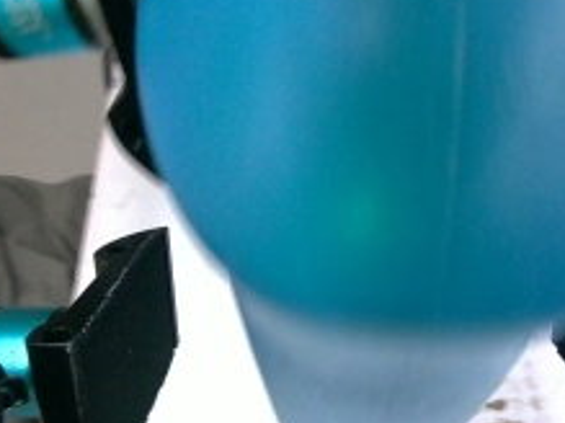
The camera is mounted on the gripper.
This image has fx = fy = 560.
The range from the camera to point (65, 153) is 106.9cm.
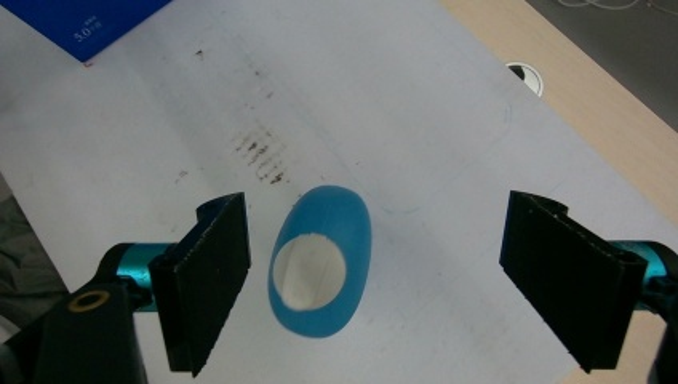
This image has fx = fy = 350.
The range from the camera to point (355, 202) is 20.0cm.
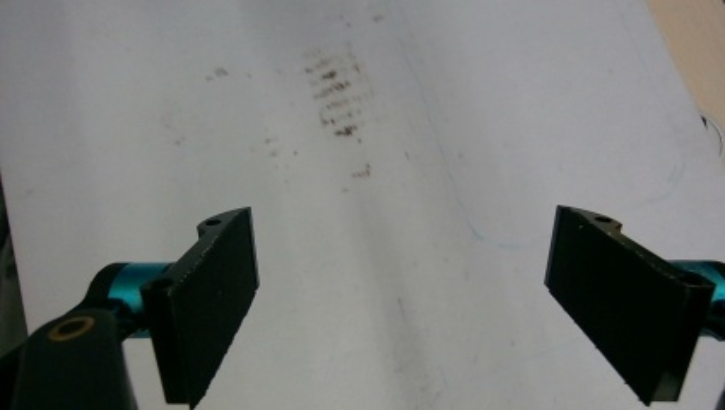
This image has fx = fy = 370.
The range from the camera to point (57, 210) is 25.4cm.
